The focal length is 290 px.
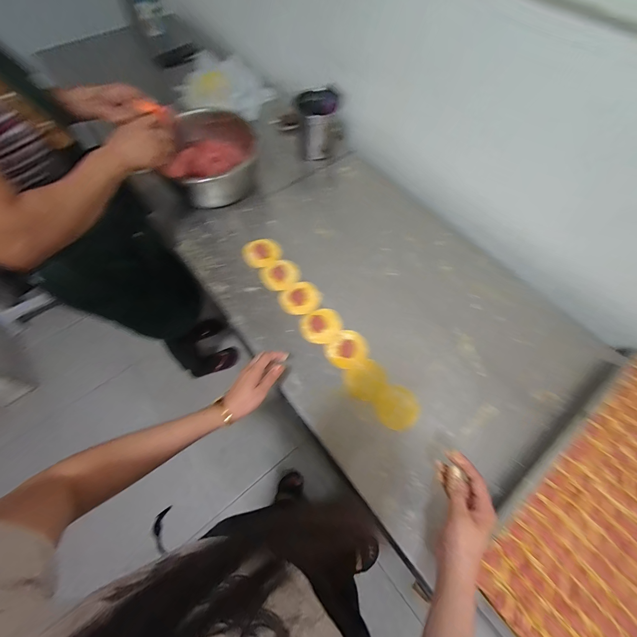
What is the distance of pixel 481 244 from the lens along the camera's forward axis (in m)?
0.788

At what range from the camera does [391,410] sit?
56.7 cm

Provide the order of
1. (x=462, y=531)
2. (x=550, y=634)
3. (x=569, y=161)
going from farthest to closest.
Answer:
(x=569, y=161) > (x=550, y=634) > (x=462, y=531)

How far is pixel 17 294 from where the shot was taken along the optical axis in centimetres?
123.9

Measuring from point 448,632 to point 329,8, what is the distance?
1932 millimetres

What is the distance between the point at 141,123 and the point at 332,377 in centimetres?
60.0

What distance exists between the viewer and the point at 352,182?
832 millimetres

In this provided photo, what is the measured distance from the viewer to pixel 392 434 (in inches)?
21.61

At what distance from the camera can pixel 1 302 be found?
48.60 inches

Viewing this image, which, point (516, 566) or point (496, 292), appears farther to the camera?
point (496, 292)

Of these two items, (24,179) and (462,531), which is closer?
(462,531)

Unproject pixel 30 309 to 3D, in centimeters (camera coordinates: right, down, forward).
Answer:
(-132.2, -4.3, 133.5)

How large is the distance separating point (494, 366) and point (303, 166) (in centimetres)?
74.9

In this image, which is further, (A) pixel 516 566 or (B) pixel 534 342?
(B) pixel 534 342

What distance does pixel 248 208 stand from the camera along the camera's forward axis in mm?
765

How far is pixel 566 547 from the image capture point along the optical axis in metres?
0.437

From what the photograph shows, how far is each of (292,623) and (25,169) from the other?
2.227ft

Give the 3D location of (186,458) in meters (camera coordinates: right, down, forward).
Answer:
(-0.529, 0.558, 1.161)

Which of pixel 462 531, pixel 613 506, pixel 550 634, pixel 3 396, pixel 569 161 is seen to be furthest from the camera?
pixel 3 396

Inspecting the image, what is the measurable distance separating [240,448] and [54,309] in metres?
1.156

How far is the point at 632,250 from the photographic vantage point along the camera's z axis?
601 mm

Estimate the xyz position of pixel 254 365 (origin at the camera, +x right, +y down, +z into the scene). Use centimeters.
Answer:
(-10.9, 8.0, 49.5)

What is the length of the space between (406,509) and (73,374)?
4.680 feet
